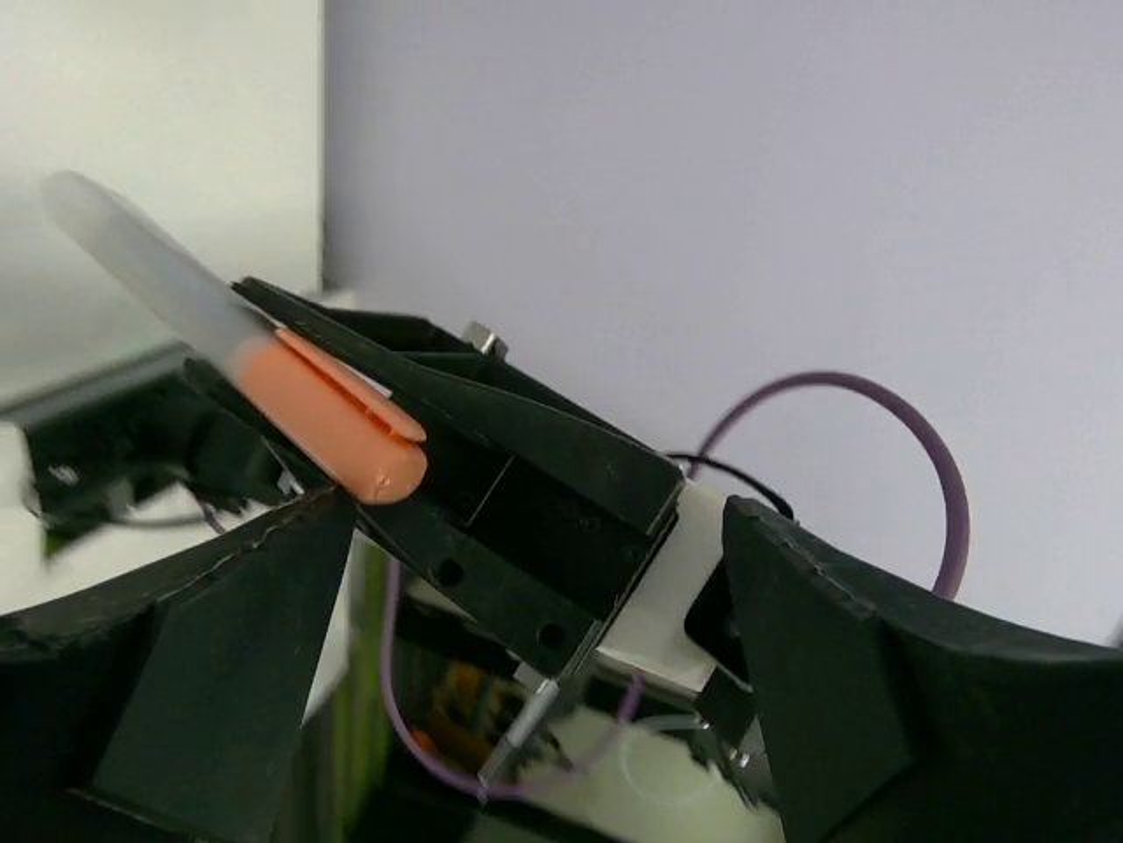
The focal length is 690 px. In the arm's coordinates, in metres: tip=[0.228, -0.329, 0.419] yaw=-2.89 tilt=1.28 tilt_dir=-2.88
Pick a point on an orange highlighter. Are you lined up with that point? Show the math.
Orange highlighter: pixel (360, 438)
Going straight down, the gripper lands at: (417, 474)
Error right in the picture: about -0.002 m
Error up in the picture: about 0.012 m
Picture right, in the arm's axes = (cos(yaw), sin(yaw)) = (cos(-2.89), sin(-2.89)) = (-0.969, -0.249)
Picture up, in the arm's axes = (-sin(yaw), cos(yaw)) = (0.249, -0.969)
Move = error right * picture right + error up * picture up = -0.002 * (-0.969, -0.249) + 0.012 * (0.249, -0.969) = (0.005, -0.011) m
Goal = tip + move = (0.228, -0.329) + (0.005, -0.011) = (0.233, -0.340) m
Distance to move = sqrt(0.005^2 + (-0.011)^2) = 0.012 m
Lined up (within 0.02 m)? 0.012 < 0.02, so yes
